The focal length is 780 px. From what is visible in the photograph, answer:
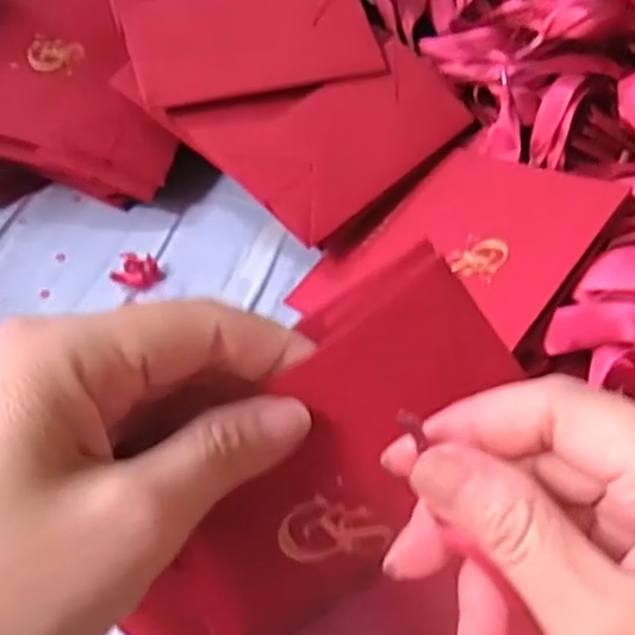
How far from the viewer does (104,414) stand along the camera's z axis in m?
0.168

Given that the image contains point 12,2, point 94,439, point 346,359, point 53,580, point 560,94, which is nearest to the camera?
point 53,580

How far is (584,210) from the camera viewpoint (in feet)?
1.304

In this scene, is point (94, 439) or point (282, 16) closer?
point (94, 439)

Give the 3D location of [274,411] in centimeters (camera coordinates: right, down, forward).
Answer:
(-1.0, 2.3, 19.2)

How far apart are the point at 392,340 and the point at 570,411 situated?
4.6cm

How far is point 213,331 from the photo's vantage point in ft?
0.599

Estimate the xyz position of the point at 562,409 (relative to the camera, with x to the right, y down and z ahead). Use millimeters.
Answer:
(57, 21, 177)

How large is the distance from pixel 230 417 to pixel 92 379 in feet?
0.118

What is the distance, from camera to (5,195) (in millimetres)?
498

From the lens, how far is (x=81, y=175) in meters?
0.468

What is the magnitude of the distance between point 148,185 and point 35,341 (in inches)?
12.98

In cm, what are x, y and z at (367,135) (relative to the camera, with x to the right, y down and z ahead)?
(2.9, -10.4, 44.5)

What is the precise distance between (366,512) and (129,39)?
338 millimetres

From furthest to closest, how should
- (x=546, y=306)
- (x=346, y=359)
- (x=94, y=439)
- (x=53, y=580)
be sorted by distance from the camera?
(x=546, y=306)
(x=346, y=359)
(x=94, y=439)
(x=53, y=580)

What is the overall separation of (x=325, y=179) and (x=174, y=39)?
0.123m

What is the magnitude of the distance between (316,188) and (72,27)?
0.207m

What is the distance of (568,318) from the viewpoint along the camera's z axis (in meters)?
0.372

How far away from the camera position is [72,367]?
0.526 feet

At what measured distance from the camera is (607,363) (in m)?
0.369

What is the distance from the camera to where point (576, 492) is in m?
0.186

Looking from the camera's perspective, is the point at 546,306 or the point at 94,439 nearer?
the point at 94,439

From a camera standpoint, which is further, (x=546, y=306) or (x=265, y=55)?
(x=265, y=55)
